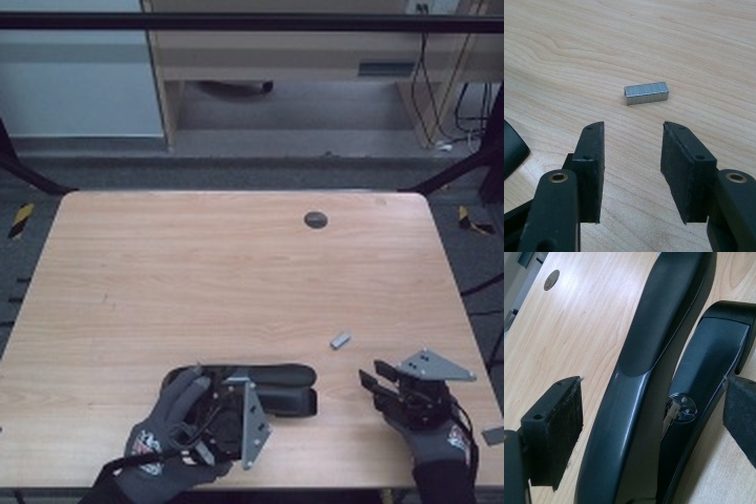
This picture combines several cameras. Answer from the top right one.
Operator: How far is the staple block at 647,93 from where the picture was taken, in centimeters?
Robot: That's 18.5 cm.
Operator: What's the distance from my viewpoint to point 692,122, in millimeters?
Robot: The depth is 179 mm.
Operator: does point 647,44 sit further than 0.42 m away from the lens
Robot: No
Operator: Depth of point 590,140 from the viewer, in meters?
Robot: The depth is 0.085 m.
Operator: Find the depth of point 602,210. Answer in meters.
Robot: It's about 0.137 m away.
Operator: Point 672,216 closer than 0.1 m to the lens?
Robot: No
